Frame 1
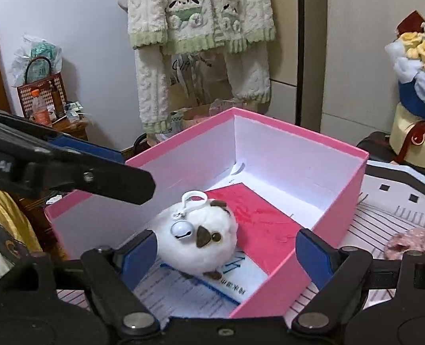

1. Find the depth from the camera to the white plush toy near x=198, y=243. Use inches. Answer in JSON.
{"estimate_in": 10.3}
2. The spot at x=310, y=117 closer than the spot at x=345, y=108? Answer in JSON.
{"estimate": false}
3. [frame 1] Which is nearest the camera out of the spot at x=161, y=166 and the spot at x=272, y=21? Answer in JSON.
{"estimate": "spot at x=161, y=166"}
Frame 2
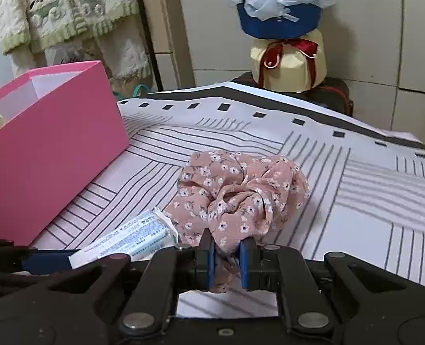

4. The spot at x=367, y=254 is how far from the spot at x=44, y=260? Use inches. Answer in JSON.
{"estimate_in": 9.6}
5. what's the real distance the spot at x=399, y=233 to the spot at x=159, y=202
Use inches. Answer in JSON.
{"estimate_in": 8.4}
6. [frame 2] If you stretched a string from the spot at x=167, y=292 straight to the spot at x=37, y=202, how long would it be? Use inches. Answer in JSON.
{"estimate_in": 9.5}
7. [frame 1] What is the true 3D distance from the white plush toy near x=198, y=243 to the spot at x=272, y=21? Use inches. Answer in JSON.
{"estimate_in": 40.2}
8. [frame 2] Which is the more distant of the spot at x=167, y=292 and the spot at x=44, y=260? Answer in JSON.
{"estimate": "spot at x=44, y=260"}
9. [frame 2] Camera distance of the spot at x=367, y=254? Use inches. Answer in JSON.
{"estimate_in": 7.7}
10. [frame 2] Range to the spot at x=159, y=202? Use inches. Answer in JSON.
{"estimate_in": 10.8}
